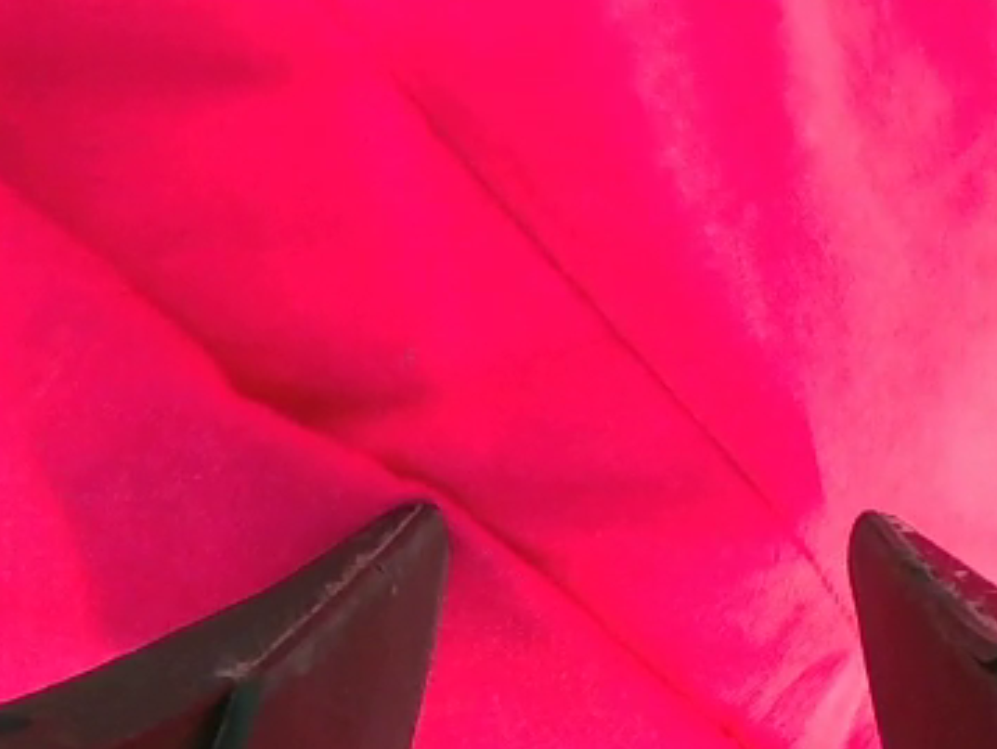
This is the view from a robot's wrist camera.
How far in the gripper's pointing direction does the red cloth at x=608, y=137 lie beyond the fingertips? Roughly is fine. 0.03 m
